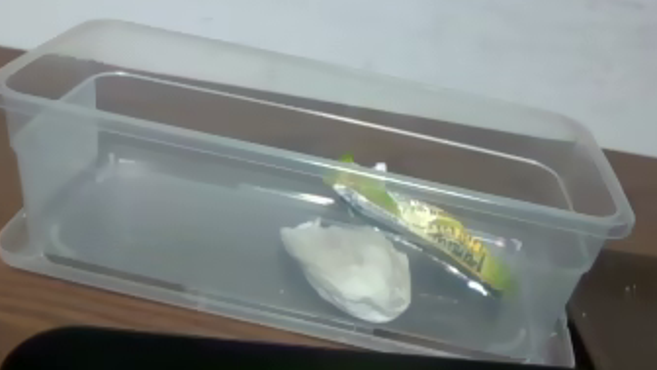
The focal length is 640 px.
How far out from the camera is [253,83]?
0.42m

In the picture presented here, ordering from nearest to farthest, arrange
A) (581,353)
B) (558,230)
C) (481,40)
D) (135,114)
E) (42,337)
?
(42,337)
(558,230)
(581,353)
(135,114)
(481,40)

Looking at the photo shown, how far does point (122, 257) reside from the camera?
348 millimetres

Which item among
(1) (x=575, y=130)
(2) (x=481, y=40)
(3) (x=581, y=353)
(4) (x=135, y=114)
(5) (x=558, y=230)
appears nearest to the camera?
(5) (x=558, y=230)

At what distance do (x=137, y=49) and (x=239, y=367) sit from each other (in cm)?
23.5

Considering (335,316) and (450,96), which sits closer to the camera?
(335,316)

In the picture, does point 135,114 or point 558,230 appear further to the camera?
point 135,114

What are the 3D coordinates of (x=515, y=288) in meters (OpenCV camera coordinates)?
(0.095, 0.053, 0.321)

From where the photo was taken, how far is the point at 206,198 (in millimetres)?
316

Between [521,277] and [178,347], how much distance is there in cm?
16.7

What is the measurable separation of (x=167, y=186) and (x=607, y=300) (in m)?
0.29

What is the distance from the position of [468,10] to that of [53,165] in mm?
381

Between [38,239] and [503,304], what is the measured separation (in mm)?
258

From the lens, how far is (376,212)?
12.03 inches

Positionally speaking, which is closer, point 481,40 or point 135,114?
point 135,114

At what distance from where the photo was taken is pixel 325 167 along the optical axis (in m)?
0.29

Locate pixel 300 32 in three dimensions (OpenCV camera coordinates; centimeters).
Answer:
(-2.6, -13.7, 57.7)

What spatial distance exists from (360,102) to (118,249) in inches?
6.83

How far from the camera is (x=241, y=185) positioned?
30.7 cm

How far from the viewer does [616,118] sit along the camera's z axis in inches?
23.95

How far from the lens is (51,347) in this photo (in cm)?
26.0

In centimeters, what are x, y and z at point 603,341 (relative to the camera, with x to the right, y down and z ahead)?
(16.2, 9.2, 37.0)

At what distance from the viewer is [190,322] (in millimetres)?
338
